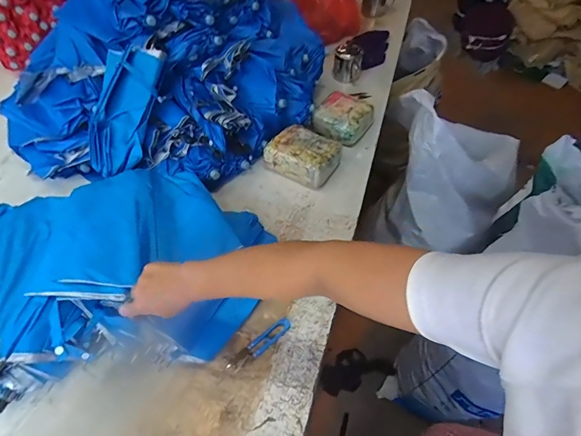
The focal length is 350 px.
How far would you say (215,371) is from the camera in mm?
560

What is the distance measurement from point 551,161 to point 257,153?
73.8cm

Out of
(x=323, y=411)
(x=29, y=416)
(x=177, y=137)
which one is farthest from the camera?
(x=323, y=411)

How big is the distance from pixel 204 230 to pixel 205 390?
26.8 cm

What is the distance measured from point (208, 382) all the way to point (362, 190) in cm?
47.9

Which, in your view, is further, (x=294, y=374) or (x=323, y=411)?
(x=323, y=411)

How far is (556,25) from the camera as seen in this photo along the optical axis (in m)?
1.609

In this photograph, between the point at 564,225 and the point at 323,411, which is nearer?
the point at 564,225

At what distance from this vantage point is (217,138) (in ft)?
2.509

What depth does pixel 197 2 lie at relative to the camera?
32.92 inches

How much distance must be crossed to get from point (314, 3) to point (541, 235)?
96.3cm

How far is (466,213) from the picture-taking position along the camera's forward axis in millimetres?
1003

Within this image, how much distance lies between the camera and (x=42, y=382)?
527mm

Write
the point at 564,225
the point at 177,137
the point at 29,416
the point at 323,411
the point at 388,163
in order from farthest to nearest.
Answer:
the point at 388,163, the point at 323,411, the point at 177,137, the point at 564,225, the point at 29,416

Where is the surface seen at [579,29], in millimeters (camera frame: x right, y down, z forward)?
(1285, -838, 1567)

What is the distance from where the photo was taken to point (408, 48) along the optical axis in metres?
1.487

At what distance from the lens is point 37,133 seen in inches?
32.07

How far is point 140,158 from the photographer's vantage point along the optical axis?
0.774 m

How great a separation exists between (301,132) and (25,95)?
0.626 m

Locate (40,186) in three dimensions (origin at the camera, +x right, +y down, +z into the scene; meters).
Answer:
(-0.583, -0.074, 0.820)

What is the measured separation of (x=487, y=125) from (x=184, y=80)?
6.699 feet

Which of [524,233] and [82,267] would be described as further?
[524,233]

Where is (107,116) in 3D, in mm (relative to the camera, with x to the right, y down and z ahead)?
(-387, -215, 742)
